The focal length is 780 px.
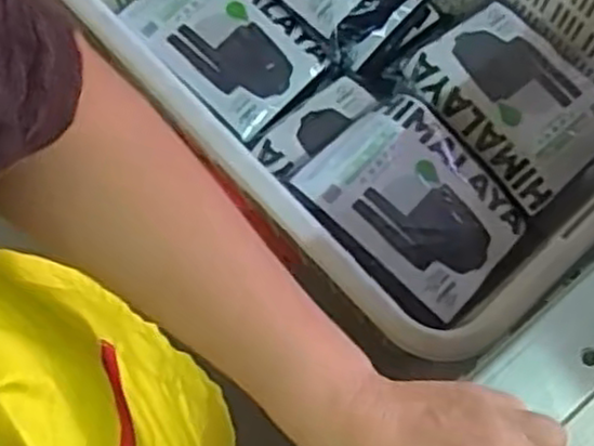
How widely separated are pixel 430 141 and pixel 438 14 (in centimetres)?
34.9

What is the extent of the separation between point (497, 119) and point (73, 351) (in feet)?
2.766

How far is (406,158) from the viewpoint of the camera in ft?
3.443

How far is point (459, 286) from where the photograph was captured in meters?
1.023

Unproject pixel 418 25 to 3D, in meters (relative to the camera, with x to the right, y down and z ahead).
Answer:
(0.203, -0.324, 1.288)

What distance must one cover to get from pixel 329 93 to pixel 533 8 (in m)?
0.336

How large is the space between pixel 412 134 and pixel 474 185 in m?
0.111

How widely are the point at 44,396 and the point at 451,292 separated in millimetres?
750

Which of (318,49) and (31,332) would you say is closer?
(31,332)

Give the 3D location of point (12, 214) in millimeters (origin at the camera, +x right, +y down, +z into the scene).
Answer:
(-124, -3, 356)

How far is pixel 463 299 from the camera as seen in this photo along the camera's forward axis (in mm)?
1020

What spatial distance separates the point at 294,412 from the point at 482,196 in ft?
2.516

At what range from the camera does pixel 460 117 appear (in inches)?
43.53

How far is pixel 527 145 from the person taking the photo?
108.6 centimetres

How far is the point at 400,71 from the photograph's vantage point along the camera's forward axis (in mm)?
1141

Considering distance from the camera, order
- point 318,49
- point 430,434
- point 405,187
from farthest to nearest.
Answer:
point 318,49 > point 405,187 > point 430,434

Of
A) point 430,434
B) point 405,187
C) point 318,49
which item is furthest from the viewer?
point 318,49

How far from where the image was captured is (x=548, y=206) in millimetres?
1074

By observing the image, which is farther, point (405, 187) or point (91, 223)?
point (405, 187)

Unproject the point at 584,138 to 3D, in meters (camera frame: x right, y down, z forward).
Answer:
(0.418, -0.123, 1.103)

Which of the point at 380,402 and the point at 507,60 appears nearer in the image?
the point at 380,402

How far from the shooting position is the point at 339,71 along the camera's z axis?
1.199 m

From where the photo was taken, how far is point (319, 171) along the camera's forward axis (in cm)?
104.7
